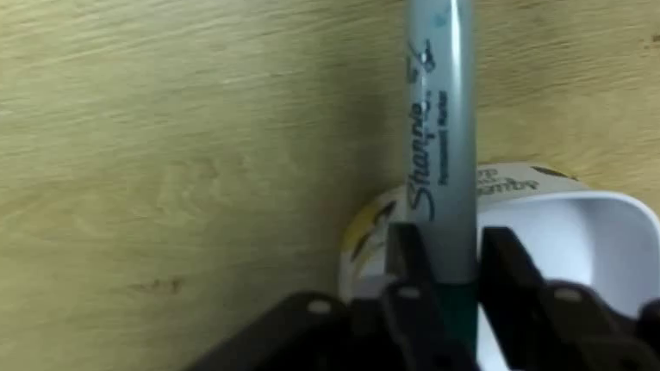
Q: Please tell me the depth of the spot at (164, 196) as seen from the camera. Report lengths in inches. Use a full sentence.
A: Looking through the camera, the spot at (164, 196) is about 13.1 in away.
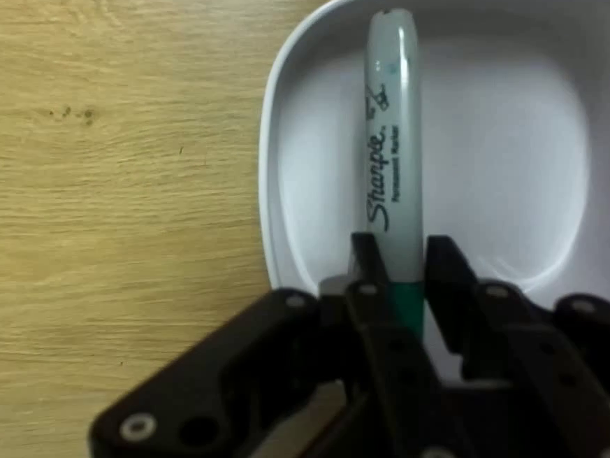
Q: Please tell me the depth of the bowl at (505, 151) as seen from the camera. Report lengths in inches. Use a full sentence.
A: Looking through the camera, the bowl at (505, 151) is about 10.7 in away.
